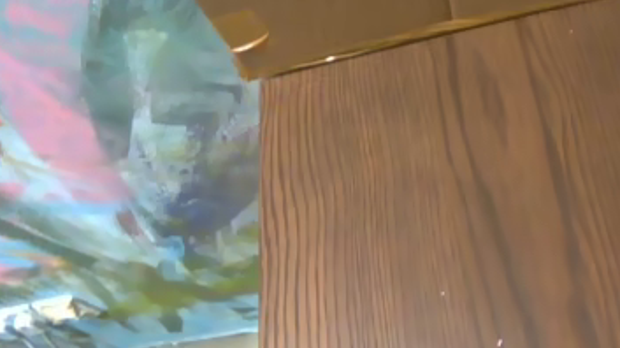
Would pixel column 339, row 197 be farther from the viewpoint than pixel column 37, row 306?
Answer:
Nope
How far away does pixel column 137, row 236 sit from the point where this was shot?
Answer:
36.5 inches
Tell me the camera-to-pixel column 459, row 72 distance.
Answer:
20.6 inches
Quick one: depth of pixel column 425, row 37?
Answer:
22.0 inches
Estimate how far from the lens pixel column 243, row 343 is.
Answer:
52.6 inches
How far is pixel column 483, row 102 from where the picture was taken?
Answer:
19.6 inches
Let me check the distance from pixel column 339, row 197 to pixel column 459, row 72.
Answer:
6.4 inches
